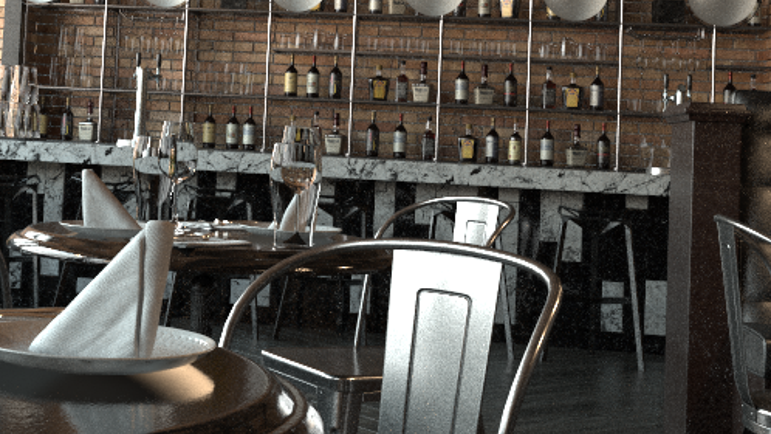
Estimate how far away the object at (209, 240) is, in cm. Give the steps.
Endpoints: (173, 240), (250, 240)
True size ~ 15.5 cm
Size in the image = 250 - 173 = 77 px
Focal length ~ 1370 px
Distance = focal length * true size / size in the image = 1370 * 15.5 / 77 = 275.8 cm
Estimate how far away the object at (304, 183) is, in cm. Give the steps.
Endpoints: (303, 126), (296, 236)
True size ~ 23.3 cm
Size in the image = sqrt((303 - 296)**2 + (236 - 126)**2) = 110 px
Distance = focal length * true size / size in the image = 1370 * 23.3 / 110 = 290.2 cm
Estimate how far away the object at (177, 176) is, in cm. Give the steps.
Endpoints: (171, 122), (173, 219)
True size ~ 22.2 cm
Size in the image = sqrt((173 - 171)**2 + (219 - 122)**2) = 97 px
Distance = focal length * true size / size in the image = 1370 * 22.2 / 97 = 313.5 cm
